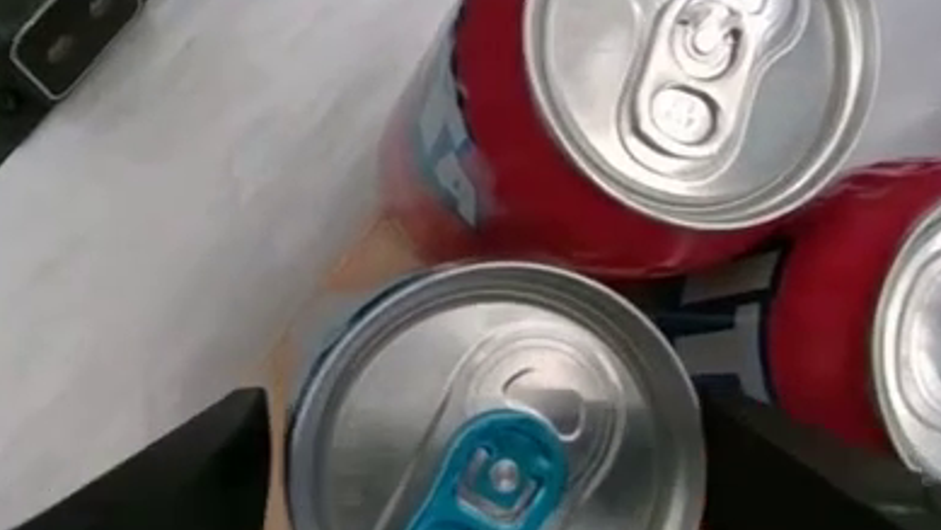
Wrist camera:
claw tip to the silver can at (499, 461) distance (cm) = 1.2
